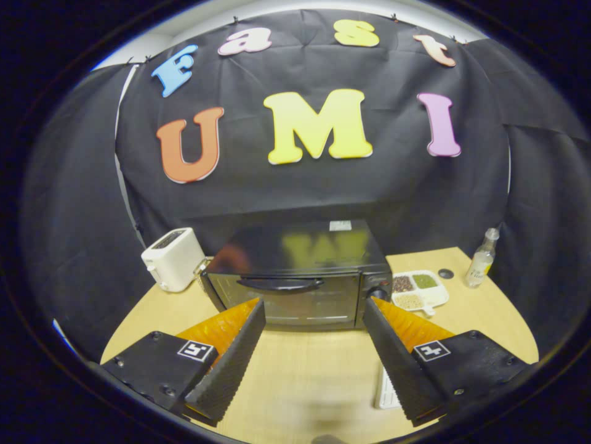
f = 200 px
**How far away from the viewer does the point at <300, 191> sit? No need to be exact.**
approx. 67 cm

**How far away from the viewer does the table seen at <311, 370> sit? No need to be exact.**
approx. 27 cm

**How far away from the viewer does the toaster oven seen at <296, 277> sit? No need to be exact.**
approx. 30 cm

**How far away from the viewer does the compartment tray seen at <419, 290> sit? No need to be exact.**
approx. 41 cm

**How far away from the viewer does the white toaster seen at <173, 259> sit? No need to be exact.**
approx. 52 cm

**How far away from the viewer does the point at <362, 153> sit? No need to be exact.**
approx. 61 cm

